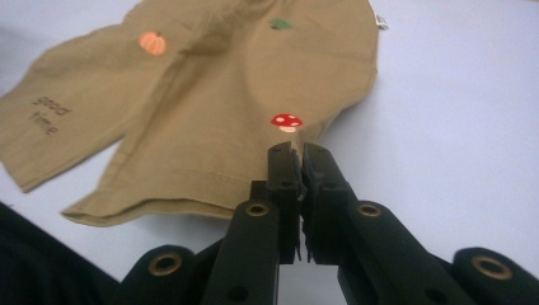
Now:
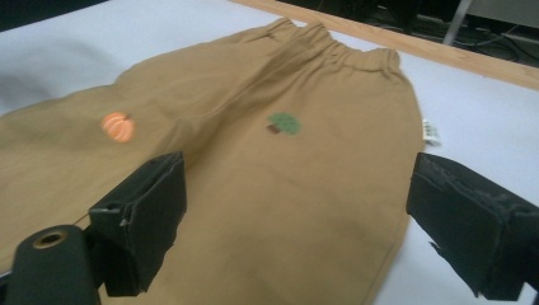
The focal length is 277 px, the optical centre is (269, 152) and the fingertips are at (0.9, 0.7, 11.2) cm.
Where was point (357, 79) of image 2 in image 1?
out of view
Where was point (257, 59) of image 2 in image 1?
out of view
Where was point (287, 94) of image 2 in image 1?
[276, 6]
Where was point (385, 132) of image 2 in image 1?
[352, 23]
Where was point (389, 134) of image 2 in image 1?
[354, 23]
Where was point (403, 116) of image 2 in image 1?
[361, 12]
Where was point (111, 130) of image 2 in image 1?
[148, 46]
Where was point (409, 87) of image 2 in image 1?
out of view
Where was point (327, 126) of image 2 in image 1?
[312, 23]
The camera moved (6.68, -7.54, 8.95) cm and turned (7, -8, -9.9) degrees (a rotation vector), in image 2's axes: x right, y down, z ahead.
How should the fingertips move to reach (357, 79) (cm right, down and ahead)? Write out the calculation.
Match in image 1: out of view, so can't triangulate
Depth ≈ 28.7 cm
Right of the camera = (x - centre x) * depth / focal length = (357 - 269) * 28.7 / 277 = 9.1 cm
Down from the camera = (y - centre y) * depth / focal length = (79 - 152) * 28.7 / 277 = -7.6 cm
From the fingertips = (right, down, depth) - fingertips = (9.1, -7.6, 28.7) - (0.9, 0.7, 11.2) = (8.2, -8.3, 17.5) cm
Is that point where the fingertips would close? no
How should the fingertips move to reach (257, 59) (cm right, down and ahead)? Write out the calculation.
Match in image 1: out of view, so can't triangulate
Depth ≈ 32.6 cm
Right of the camera = (x - centre x) * depth / focal length = (257 - 269) * 32.6 / 277 = -1.4 cm
Down from the camera = (y - centre y) * depth / focal length = (59 - 152) * 32.6 / 277 = -10.9 cm
From the fingertips = (right, down, depth) - fingertips = (-1.4, -10.9, 32.6) - (0.9, 0.7, 11.2) = (-2.3, -11.6, 21.4) cm
Is that point where the fingertips would close? no
